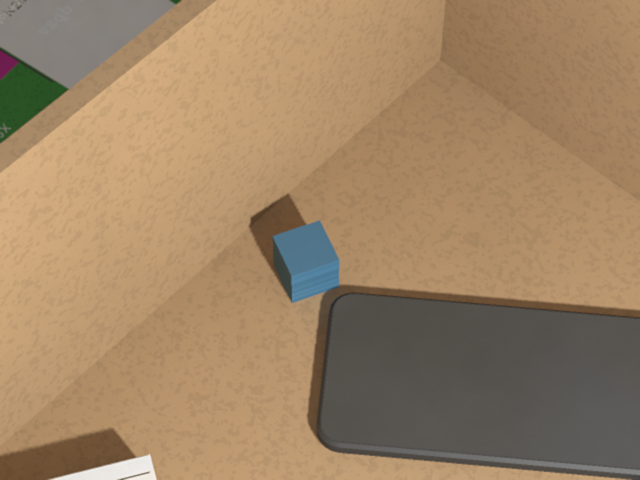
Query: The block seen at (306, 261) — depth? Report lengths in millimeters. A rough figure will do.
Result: approximately 820 mm
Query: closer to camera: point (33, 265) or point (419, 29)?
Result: point (33, 265)
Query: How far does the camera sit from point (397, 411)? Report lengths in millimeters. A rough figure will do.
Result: approximately 796 mm
